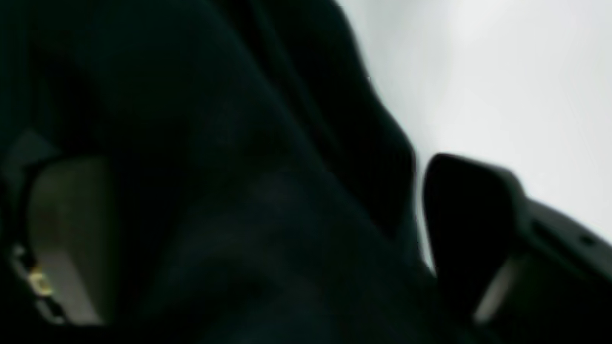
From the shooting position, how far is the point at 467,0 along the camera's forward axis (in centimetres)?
15.5

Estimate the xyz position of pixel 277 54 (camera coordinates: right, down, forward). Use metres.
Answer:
(-0.008, -0.030, 0.107)

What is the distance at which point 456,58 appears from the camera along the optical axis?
0.512 feet

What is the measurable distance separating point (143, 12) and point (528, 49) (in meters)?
0.134

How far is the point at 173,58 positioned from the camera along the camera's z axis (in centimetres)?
10.1

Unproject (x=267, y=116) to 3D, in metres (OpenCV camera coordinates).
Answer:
(-0.010, -0.013, 0.100)

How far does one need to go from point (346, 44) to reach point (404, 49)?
50mm

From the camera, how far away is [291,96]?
0.107 m

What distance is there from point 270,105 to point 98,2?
52 millimetres

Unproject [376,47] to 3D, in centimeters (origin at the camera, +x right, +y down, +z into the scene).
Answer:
(2.5, -4.5, 15.3)

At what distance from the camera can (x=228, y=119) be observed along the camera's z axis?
9.9 cm

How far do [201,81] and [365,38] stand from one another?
7.5 cm

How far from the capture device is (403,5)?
0.153m

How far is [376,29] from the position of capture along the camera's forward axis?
0.153 meters

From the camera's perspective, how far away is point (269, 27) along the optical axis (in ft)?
0.353

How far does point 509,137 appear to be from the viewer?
16.0 cm
